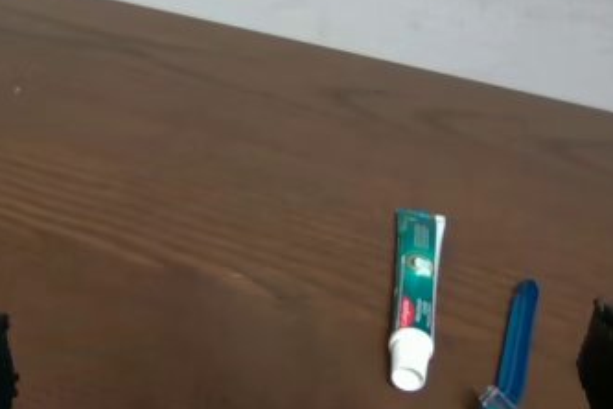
**How far left or right of the fingertips is the toothpaste near (418, 225)?**
3 in right

**What is the projected distance from the fingertips to the toothpaste near (418, 225) along the approach direction?**
9 in

